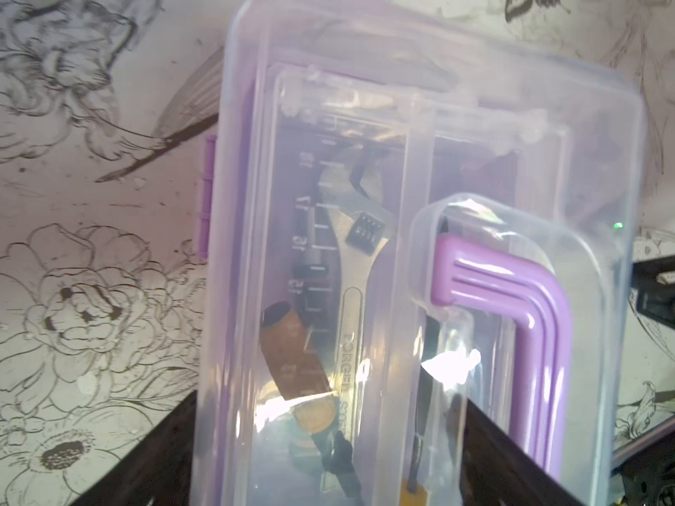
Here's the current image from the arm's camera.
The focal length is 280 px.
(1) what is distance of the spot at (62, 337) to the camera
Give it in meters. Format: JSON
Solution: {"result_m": 0.167}
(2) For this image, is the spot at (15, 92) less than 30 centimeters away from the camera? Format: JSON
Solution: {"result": true}
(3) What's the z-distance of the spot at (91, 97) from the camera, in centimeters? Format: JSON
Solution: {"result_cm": 16.3}
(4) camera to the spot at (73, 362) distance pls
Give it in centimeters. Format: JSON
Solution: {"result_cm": 16.9}
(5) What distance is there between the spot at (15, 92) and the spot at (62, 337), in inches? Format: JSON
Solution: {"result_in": 5.3}
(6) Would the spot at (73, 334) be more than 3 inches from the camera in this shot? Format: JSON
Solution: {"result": true}
